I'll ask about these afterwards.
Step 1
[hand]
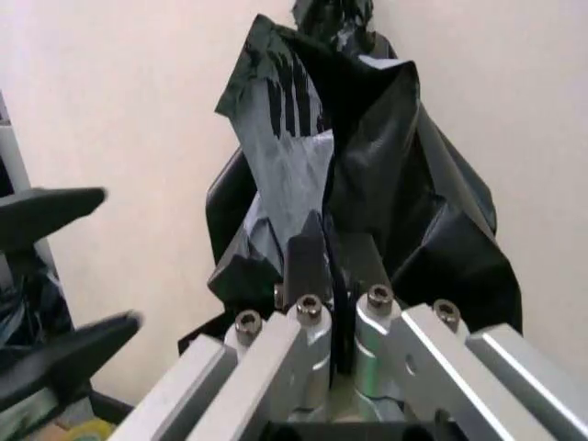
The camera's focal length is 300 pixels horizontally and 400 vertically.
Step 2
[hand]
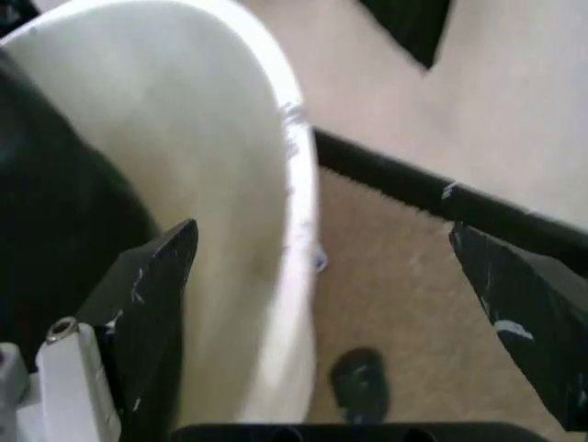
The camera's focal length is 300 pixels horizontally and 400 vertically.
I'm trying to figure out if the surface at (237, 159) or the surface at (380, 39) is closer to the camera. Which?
The surface at (237, 159), by the look of it.

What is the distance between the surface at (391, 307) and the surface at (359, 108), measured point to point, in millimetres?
Approximately 176 millimeters.

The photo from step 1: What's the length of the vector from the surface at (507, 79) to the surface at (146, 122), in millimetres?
424 millimeters

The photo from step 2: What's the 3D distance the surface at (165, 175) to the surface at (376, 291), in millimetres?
It comes to 255 millimeters.

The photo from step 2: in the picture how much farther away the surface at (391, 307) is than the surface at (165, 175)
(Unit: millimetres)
The surface at (391, 307) sits 127 millimeters further back.

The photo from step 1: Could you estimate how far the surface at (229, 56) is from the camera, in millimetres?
About 346 millimeters.

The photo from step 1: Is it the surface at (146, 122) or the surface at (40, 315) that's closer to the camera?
The surface at (146, 122) is closer.

